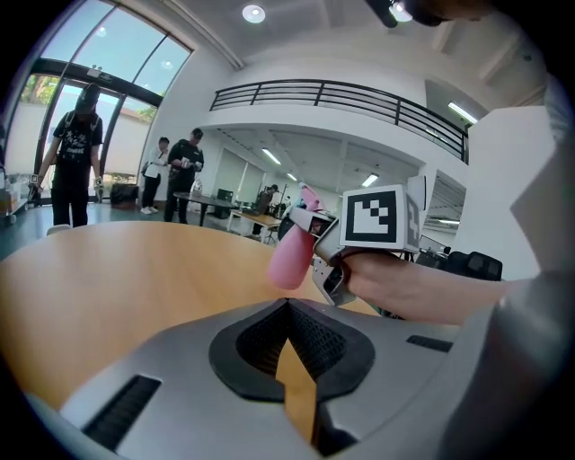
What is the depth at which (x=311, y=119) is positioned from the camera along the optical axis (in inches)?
72.15

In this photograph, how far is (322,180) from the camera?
15.782 feet

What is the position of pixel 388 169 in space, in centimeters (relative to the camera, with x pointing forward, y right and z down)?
(247.8, 229.4, -142.7)

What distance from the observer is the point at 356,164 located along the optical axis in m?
3.022

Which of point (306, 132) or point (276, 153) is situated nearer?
point (306, 132)

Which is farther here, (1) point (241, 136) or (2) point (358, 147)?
(1) point (241, 136)

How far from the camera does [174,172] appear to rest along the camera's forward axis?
1.591m

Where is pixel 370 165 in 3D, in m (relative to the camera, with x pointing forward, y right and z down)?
(2.741, 1.995, -1.592)

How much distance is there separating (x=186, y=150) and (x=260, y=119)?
4.789 ft

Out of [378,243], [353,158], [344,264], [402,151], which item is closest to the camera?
[378,243]

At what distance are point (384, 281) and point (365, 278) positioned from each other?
0.023 metres

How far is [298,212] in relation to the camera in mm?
217

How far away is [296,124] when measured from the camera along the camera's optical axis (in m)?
1.920

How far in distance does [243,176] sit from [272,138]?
2576mm

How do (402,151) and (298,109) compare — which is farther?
(298,109)

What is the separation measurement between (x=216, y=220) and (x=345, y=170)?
409.7 cm

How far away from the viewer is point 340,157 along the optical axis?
2.877 meters

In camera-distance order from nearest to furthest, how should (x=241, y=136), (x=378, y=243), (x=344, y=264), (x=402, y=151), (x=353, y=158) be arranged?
(x=378, y=243), (x=344, y=264), (x=402, y=151), (x=353, y=158), (x=241, y=136)

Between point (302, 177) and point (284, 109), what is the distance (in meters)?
3.105

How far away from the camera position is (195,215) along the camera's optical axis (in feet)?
10.996

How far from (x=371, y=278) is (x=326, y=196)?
5606 millimetres

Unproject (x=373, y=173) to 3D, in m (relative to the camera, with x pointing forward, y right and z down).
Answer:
(2.655, 1.977, -1.343)

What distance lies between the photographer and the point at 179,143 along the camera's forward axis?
1.461 m
